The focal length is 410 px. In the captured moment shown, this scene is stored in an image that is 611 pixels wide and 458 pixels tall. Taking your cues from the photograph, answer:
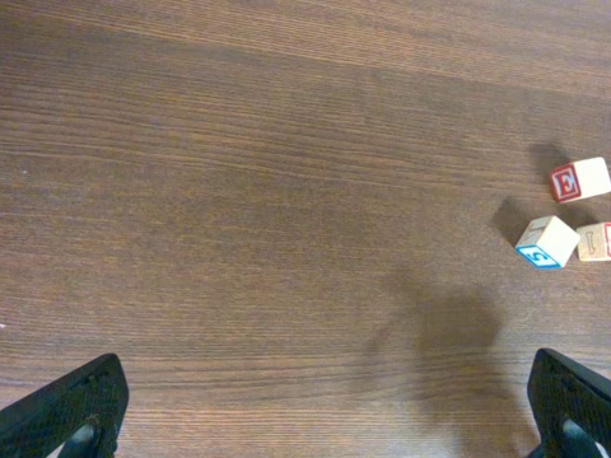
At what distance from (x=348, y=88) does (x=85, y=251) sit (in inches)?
9.45

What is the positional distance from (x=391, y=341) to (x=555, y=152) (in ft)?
0.759

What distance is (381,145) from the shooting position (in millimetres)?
344

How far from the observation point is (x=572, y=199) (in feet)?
1.109

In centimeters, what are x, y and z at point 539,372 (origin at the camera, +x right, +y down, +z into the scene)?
(5.3, 3.2, 8.9)

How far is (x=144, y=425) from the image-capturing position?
0.959ft

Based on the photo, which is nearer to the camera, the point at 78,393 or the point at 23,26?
the point at 78,393

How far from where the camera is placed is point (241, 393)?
303mm

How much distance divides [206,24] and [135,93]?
82 mm

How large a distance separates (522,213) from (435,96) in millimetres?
128

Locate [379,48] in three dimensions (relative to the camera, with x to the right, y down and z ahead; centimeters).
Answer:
(6.6, -15.8, 35.7)

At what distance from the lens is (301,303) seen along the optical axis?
0.317 m

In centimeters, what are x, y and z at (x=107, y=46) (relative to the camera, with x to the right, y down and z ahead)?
(-15.3, -14.2, 33.0)

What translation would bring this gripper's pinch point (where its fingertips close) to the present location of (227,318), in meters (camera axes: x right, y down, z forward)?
(-0.062, 0.032, 0.214)

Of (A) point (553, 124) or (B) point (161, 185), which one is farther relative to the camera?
(A) point (553, 124)

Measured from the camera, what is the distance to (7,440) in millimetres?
64

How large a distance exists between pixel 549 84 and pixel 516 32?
0.059m

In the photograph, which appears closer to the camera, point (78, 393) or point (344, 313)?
point (78, 393)

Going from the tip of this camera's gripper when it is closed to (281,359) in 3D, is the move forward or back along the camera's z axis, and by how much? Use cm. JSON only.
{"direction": "forward", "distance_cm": 21.5}

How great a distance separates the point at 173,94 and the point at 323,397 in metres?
0.260

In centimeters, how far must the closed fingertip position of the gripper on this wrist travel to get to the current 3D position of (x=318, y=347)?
22.6

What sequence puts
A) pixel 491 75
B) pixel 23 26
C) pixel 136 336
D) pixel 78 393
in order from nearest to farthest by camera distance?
pixel 78 393
pixel 136 336
pixel 23 26
pixel 491 75

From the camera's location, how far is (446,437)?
0.315m

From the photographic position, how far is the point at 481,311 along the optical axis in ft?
1.093

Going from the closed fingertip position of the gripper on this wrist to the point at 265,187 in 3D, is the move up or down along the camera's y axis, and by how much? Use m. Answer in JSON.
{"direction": "up", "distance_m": 0.066}

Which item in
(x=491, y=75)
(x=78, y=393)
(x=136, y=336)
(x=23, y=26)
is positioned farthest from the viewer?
(x=491, y=75)

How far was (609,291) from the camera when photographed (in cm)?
35.0
